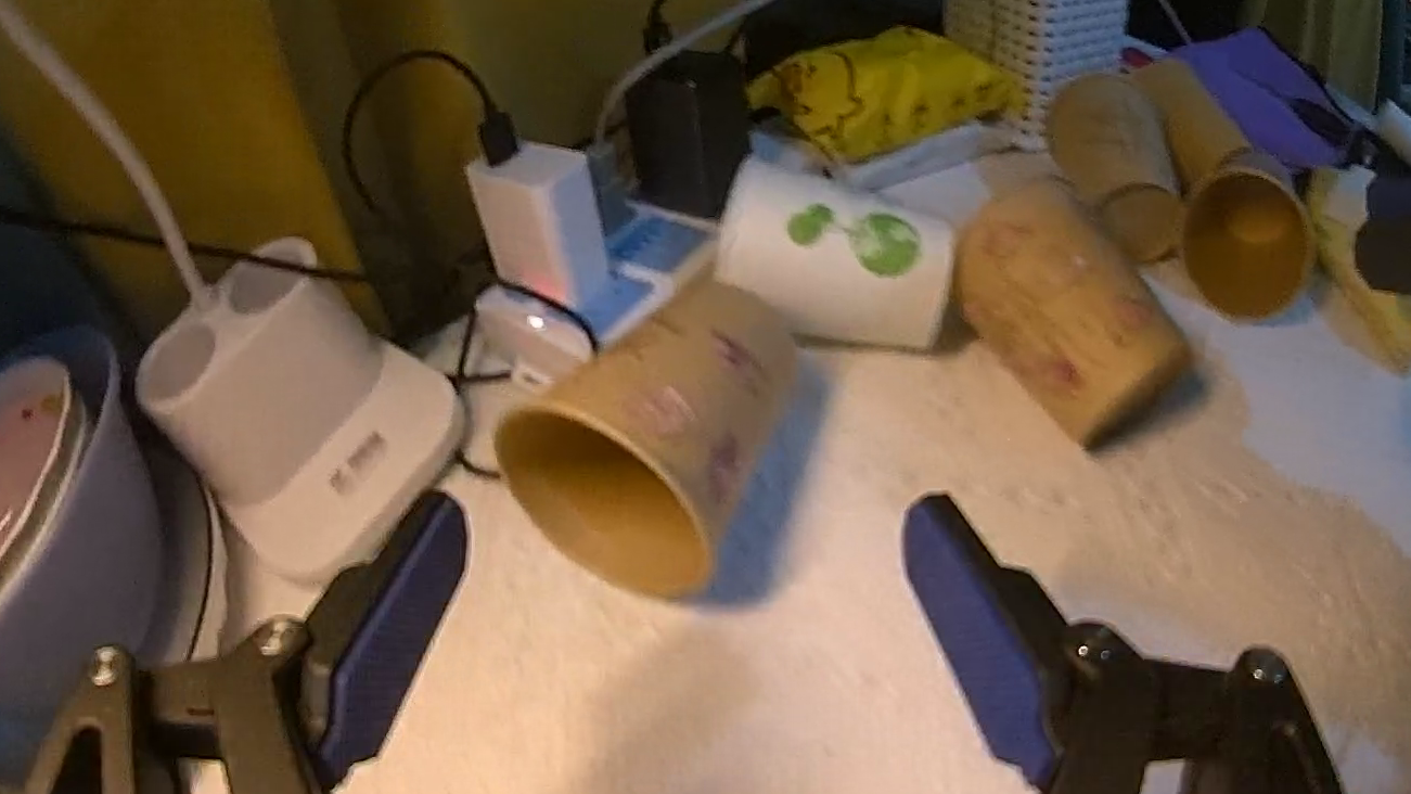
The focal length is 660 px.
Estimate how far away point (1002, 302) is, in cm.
20.9
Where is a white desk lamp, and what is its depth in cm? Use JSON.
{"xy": [313, 430], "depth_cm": 22.3}
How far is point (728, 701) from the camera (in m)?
0.162
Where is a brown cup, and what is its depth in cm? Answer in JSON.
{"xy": [590, 473], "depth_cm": 20.6}
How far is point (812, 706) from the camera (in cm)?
15.8
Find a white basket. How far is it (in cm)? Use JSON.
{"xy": [1049, 27], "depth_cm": 30.0}
